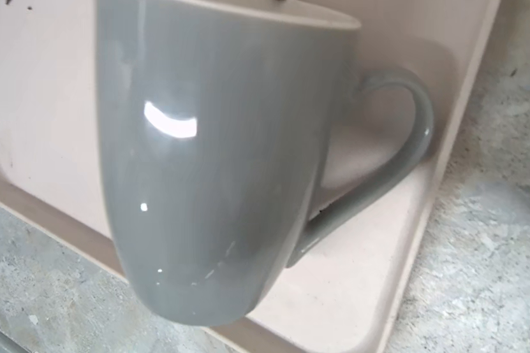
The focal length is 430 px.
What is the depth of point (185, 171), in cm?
11.5
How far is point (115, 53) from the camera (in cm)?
11.1
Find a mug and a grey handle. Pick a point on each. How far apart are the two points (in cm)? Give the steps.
Mug: pixel (226, 69), depth ≈ 10.5 cm
Grey handle: pixel (341, 209), depth ≈ 17.0 cm
Difference across the image ≈ 5.4 cm
Depth difference = 17.0 − 10.5 = 6.5 cm
Distance = √(difference across the image² + depth difference²) = √(5.4² + 6.5²) = 8.5 cm
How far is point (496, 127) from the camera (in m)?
0.153
